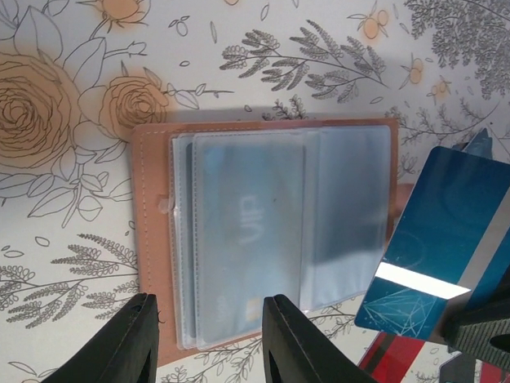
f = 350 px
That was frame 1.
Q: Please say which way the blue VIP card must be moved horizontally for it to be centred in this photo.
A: Left.
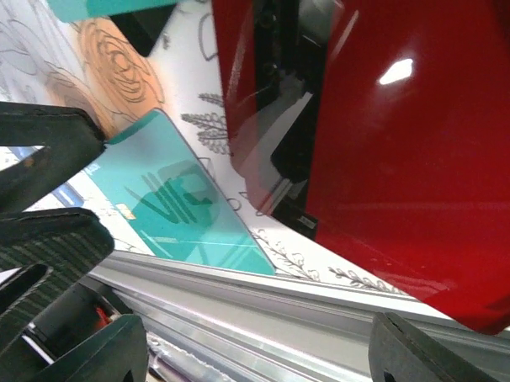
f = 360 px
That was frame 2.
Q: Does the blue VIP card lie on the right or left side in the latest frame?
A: Left.
